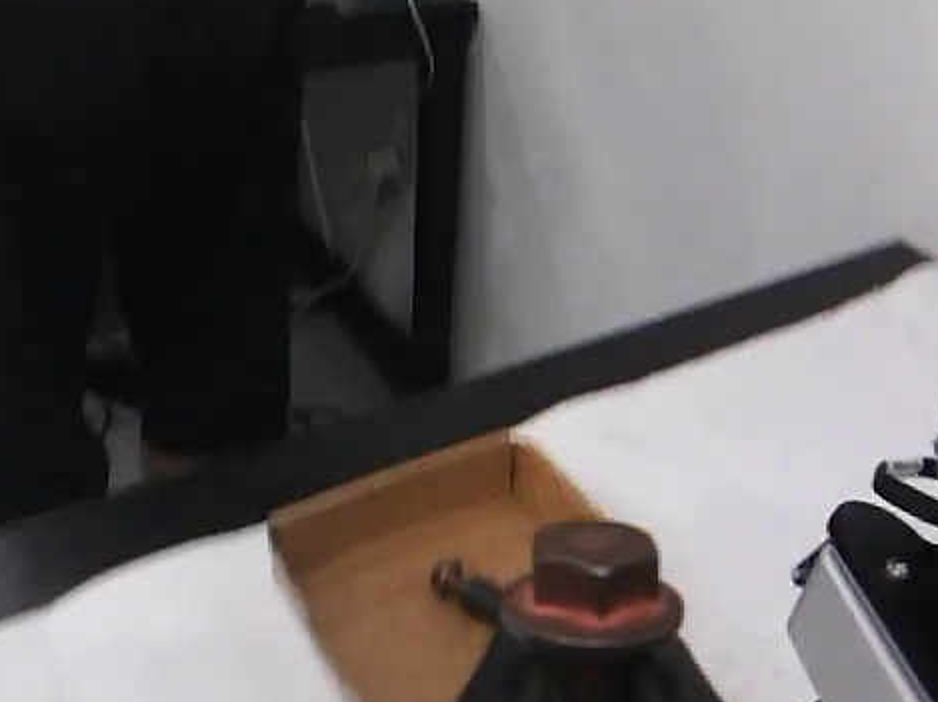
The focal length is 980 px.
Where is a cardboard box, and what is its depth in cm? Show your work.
Position in the image: (383, 595)
Endpoints: (323, 651), (583, 498)
Size in pixels = sqrt((583 - 323)^2 + (651 - 498)^2) = 302 px
Physical size: about 16.2 cm
Depth = focal length * physical size / size in pixels = 980 * 16.2 / 302 = 52.6 cm
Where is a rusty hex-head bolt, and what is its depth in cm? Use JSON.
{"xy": [587, 595], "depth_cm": 10.1}
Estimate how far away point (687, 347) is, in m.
0.775
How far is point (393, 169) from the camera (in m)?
1.756
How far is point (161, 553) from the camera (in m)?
0.555
